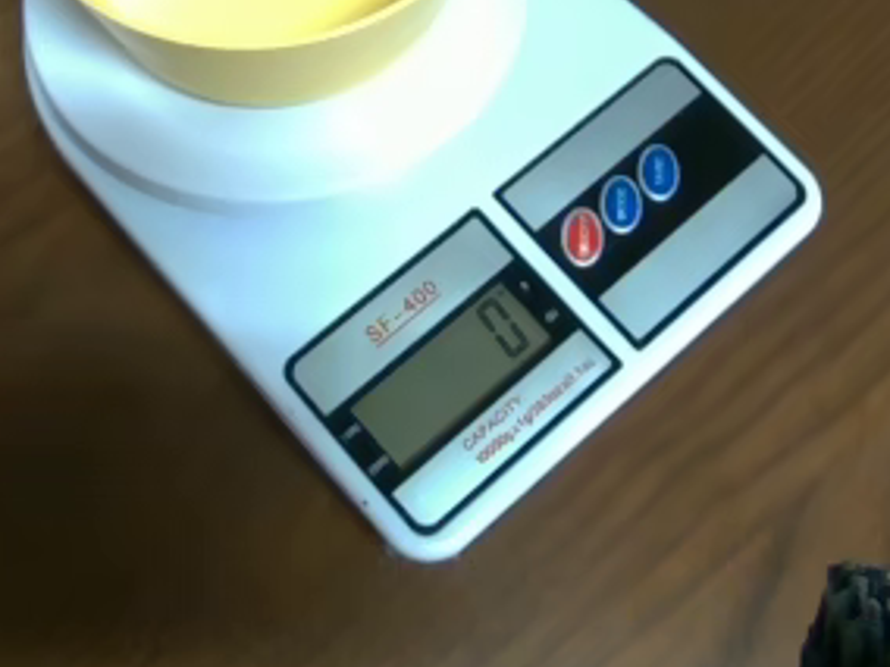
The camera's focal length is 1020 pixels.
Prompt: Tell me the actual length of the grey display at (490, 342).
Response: Roughly 5.0 centimeters at its longest.

